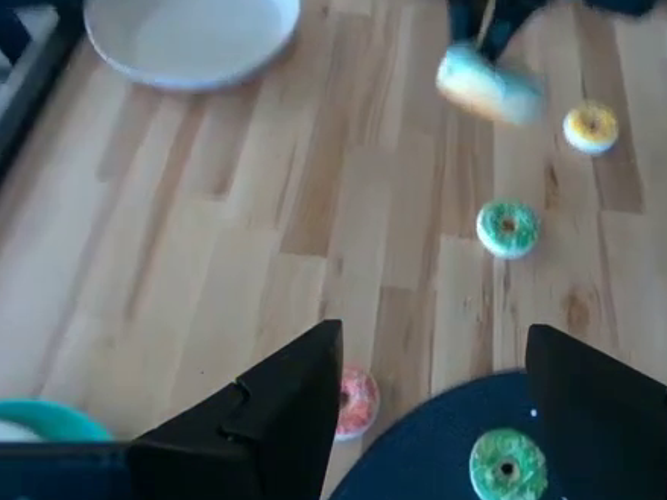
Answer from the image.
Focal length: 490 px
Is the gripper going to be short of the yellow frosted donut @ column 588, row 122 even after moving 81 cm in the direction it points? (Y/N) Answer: N
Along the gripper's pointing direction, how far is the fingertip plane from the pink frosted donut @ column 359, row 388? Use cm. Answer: Roughly 18.3 cm.
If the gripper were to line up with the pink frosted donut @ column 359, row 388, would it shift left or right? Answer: Left, that's it.
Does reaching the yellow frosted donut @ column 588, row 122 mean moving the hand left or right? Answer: Easy: right.
